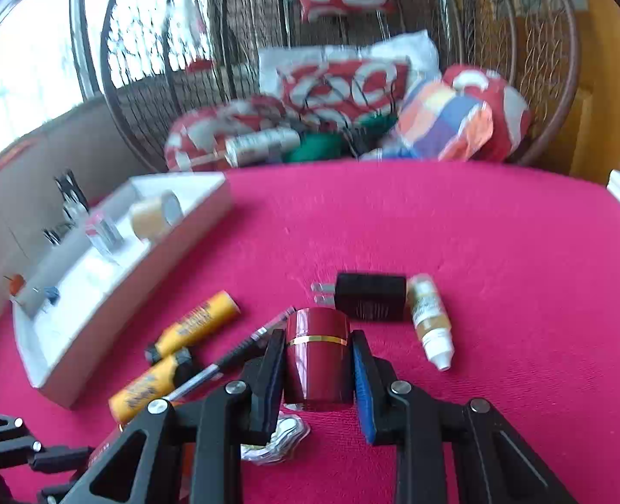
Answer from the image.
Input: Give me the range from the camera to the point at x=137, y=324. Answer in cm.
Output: 19.1 cm
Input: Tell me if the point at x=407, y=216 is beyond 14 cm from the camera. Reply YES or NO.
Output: YES
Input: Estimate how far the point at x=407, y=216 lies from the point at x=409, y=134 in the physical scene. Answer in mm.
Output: 276 mm
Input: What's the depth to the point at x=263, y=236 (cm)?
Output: 25.1 cm
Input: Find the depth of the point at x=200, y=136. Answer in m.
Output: 0.432 m
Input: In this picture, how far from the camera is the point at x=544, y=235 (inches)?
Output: 7.2 in
